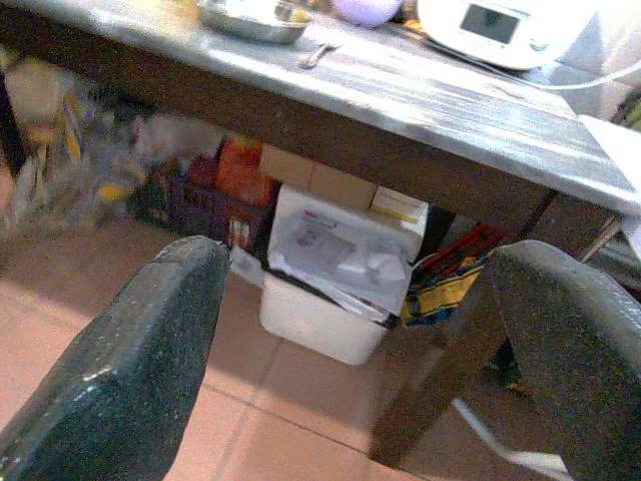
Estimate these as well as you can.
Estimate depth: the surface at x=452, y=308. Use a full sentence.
The distance between the lens and the surface at x=452, y=308 is 93.9 cm.
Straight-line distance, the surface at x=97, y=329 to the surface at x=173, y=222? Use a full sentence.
As the crow flies, the surface at x=97, y=329 to the surface at x=173, y=222 is 120.8 cm.
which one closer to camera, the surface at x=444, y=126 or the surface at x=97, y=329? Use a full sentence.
Weighing the surface at x=444, y=126 against the surface at x=97, y=329 for camera distance, the nearer is the surface at x=97, y=329.
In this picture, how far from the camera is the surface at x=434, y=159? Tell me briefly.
The surface at x=434, y=159 sits 44.6 cm from the camera.
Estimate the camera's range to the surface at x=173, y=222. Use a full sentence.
Along the camera's viewing axis, the surface at x=173, y=222 is 120.0 cm out.
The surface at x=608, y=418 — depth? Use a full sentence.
The distance between the lens and the surface at x=608, y=418 is 6.2 cm.
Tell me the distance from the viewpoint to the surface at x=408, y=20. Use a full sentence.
From the viewpoint of this photo, the surface at x=408, y=20 is 89.0 cm away.
